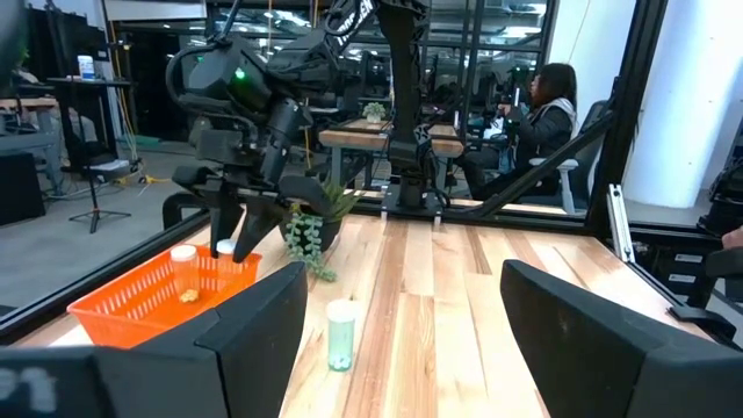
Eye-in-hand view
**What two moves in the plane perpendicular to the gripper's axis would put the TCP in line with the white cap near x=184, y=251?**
To line the gripper up with the white cap near x=184, y=251 in its own frame, it should move 22.7 centimetres to the left and 13.0 centimetres down.

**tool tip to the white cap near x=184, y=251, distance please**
The white cap near x=184, y=251 is 38.7 centimetres away.

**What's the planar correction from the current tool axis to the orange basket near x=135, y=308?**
About 25.6 centimetres to the left and 16.7 centimetres down.

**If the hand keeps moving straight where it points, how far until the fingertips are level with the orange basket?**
Looks like 22.8 centimetres.

